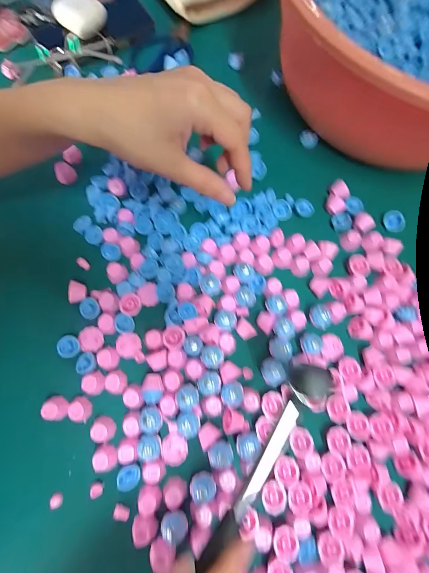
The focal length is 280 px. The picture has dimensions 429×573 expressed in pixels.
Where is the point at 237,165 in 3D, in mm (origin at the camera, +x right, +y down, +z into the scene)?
(17, -89, 206)

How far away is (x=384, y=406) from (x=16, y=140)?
373mm

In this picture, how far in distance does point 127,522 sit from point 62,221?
0.977 ft

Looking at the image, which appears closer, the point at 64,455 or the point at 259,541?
the point at 259,541

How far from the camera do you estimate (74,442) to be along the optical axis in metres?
0.250

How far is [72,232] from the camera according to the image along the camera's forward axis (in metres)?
0.312

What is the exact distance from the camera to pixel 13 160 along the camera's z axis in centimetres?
22.0

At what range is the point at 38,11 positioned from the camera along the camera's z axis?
0.355 m

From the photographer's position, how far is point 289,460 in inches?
9.66

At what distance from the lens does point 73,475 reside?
0.242 m

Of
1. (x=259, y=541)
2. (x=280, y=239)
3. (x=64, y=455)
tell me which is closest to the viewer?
(x=259, y=541)

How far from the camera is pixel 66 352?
0.861 ft

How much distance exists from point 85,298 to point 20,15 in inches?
15.23

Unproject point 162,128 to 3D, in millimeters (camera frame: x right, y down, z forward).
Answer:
(-33, -101, 179)

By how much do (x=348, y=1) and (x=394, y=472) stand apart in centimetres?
56.4

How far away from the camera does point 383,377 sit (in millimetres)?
266

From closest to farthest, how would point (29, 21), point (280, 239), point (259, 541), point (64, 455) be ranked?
point (259, 541), point (64, 455), point (280, 239), point (29, 21)

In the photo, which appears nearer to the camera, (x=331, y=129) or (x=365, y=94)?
(x=365, y=94)

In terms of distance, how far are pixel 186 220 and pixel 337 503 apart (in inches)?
11.84

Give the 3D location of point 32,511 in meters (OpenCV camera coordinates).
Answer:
(-0.153, 0.189, 0.236)

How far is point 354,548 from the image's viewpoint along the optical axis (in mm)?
228

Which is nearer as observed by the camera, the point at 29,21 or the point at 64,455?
the point at 64,455

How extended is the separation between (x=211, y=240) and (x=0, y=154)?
186mm
